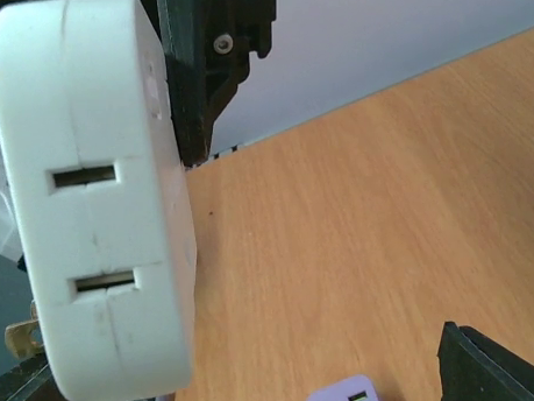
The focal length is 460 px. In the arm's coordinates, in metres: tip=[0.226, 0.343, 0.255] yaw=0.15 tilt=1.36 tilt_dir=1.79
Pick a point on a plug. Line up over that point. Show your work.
Plug: pixel (93, 194)
Going straight down, the gripper lands at: (273, 351)
Gap right in the picture ≈ -0.001 m
Gap up in the picture ≈ -0.013 m (measured parallel to the ground, though from here the point appears above the landing spot)
Picture right, in the arm's axes = (cos(yaw), sin(yaw)) = (cos(0.15), sin(0.15)) = (0.989, 0.149)
Picture up, in the arm's axes = (-sin(yaw), cos(yaw)) = (-0.149, 0.989)
Move = gap right · picture right + gap up · picture up = -0.001 · (0.989, 0.149) + (-0.013) · (-0.149, 0.989) = (0.001, -0.013) m
Target = tip + move = (0.226, 0.343) + (0.001, -0.013) = (0.227, 0.330) m
Distance to move = √(0.001² + (-0.013)²) = 0.013 m
Lined up before the move (within 0.02 m)? 0.013 < 0.02, so yes
